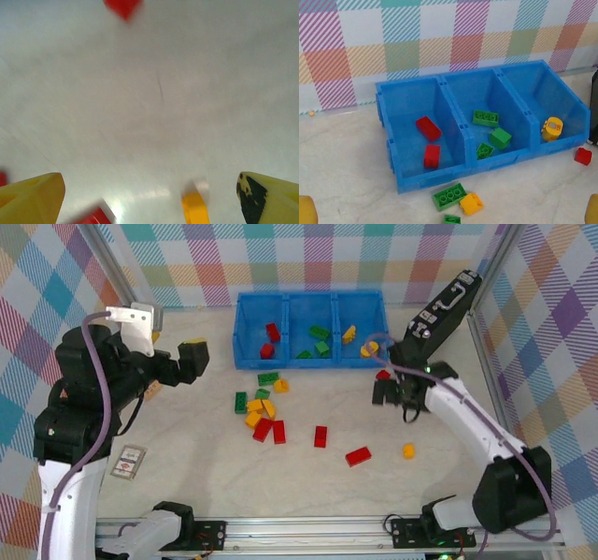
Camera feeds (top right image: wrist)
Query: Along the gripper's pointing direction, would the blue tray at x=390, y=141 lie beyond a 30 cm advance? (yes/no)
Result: yes
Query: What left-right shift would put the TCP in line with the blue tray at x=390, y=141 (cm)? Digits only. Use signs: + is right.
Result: -11
